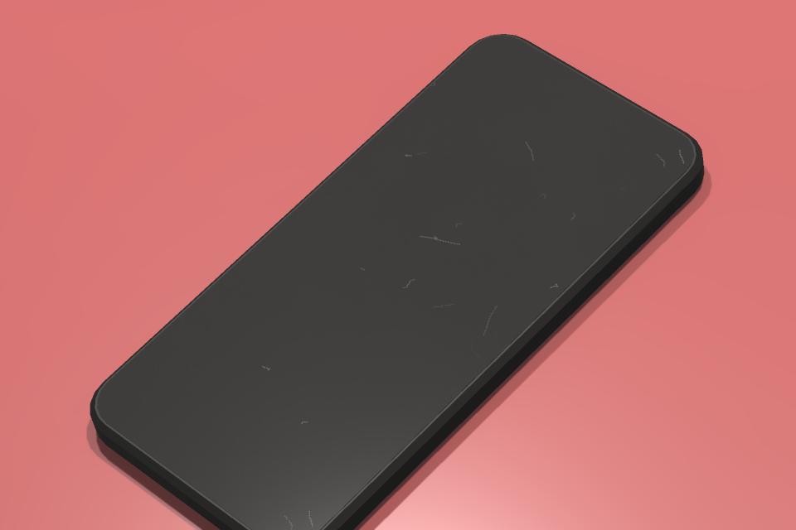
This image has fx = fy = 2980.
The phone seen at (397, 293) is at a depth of 67.2cm.
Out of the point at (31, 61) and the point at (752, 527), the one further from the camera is the point at (31, 61).
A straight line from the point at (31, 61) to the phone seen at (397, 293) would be 12.9cm long.
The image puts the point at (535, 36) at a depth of 72.6cm.
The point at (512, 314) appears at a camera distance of 66.4cm.
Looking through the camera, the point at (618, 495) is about 64.1cm away.
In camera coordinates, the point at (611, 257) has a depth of 67.2cm.
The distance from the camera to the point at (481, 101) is 70.4cm.
